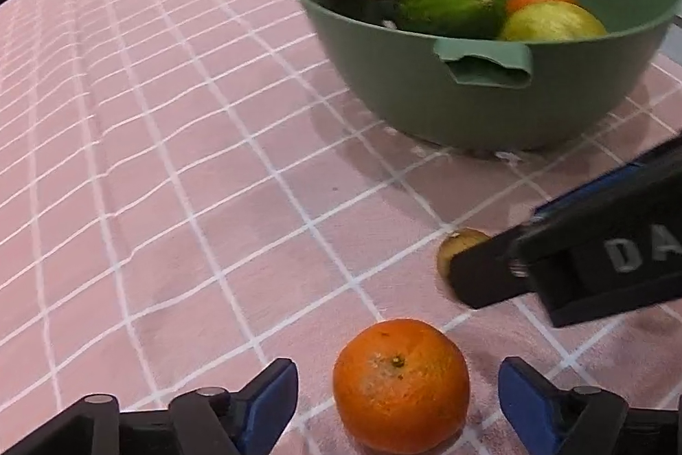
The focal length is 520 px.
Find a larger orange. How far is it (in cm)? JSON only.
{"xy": [400, 378], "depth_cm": 14.2}
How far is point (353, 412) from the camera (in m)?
0.146
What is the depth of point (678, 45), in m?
1.003
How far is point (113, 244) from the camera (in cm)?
23.4
